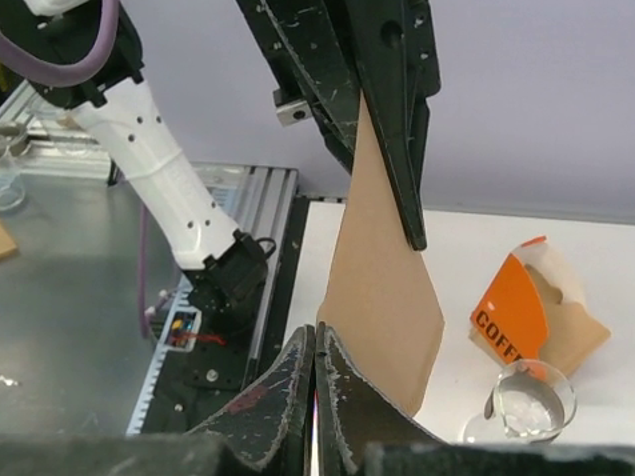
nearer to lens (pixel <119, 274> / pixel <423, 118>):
Pixel <423, 118>
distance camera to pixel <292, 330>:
681 millimetres
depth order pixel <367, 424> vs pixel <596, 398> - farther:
Pixel <596, 398>
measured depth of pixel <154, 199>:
528 millimetres
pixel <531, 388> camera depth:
512 millimetres
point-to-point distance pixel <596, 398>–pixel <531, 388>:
154 millimetres
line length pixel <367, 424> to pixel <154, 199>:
485 millimetres
